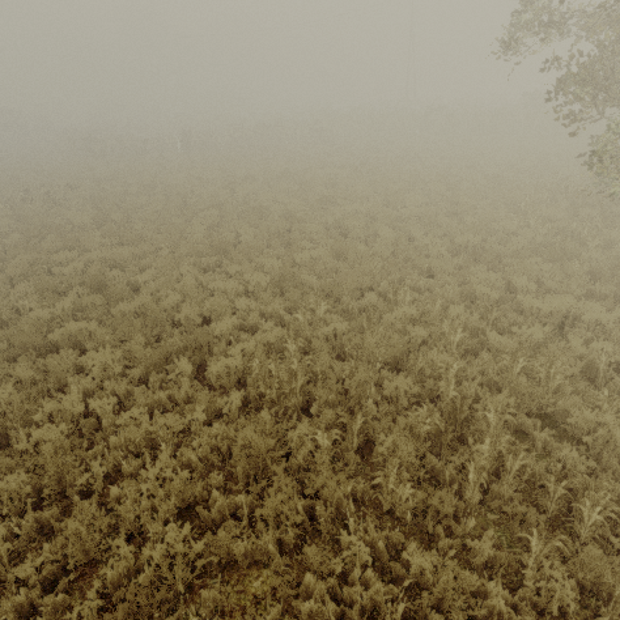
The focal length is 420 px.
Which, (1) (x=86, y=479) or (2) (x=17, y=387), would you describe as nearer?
(1) (x=86, y=479)

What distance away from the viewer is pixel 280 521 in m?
4.95

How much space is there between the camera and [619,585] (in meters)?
4.09

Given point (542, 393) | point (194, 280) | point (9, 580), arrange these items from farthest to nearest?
point (194, 280)
point (542, 393)
point (9, 580)

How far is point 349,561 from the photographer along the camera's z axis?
15.6 feet

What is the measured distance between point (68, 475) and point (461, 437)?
5.41 metres

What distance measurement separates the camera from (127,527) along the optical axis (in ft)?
16.1

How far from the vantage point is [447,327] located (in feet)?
24.8

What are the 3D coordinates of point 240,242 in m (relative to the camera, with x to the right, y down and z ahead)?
(-2.37, -2.29, 13.77)

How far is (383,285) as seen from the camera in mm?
9796

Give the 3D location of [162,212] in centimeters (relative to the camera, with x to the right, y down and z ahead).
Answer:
(-585, -389, 1609)

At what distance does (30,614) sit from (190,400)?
3.23m

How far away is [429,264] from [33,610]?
9.77 metres

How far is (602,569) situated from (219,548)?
381 cm

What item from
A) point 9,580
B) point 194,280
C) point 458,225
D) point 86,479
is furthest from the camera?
point 458,225

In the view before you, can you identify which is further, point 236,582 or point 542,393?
point 542,393

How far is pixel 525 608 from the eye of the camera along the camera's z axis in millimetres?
4099

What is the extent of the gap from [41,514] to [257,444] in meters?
2.73

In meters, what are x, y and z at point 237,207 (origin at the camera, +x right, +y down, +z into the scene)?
(-3.05, -4.30, 17.03)

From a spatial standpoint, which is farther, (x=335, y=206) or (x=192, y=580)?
(x=335, y=206)

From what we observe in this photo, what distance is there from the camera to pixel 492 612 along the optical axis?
164 inches
